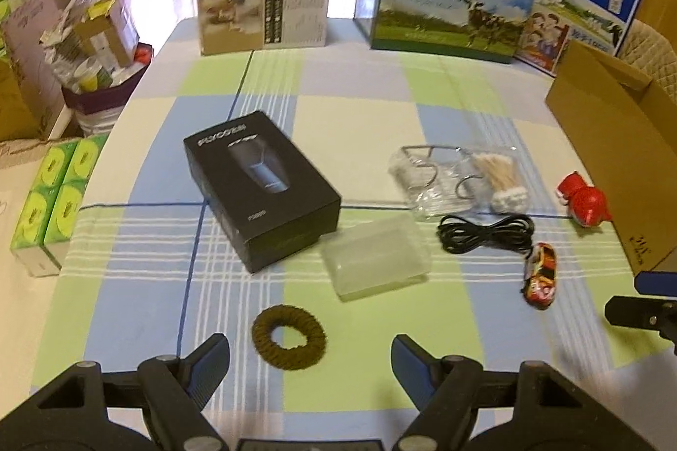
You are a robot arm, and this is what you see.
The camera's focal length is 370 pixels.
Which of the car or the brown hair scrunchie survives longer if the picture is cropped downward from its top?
The brown hair scrunchie.
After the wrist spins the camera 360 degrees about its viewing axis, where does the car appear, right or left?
Right.
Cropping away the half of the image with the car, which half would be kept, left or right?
Left.
